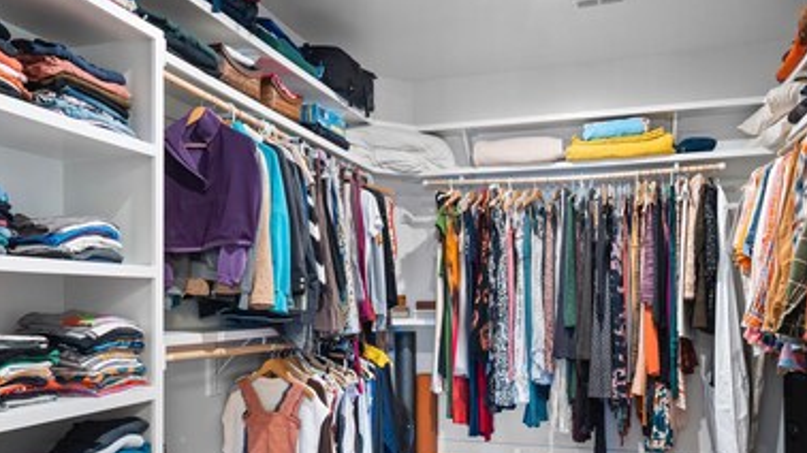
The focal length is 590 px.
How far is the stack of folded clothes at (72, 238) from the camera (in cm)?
165.0
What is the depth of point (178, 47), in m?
2.111
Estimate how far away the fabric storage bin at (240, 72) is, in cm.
236.9
